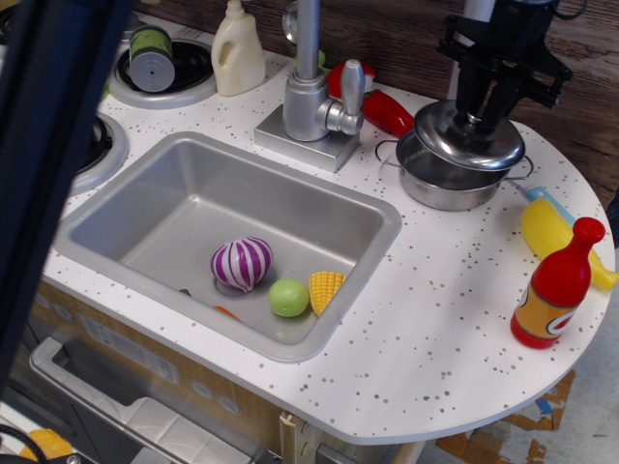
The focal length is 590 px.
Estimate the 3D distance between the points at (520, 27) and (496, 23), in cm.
1.8
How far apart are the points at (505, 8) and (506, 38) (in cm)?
2.1
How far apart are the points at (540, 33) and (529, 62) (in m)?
0.03
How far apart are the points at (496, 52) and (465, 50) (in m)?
0.04
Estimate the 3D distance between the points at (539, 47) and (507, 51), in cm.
2.8
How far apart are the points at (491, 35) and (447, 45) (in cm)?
4.4
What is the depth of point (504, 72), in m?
0.43
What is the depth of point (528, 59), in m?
0.41
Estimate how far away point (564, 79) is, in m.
0.40
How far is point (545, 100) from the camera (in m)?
0.42
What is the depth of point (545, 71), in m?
0.41
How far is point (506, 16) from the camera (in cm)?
39.9
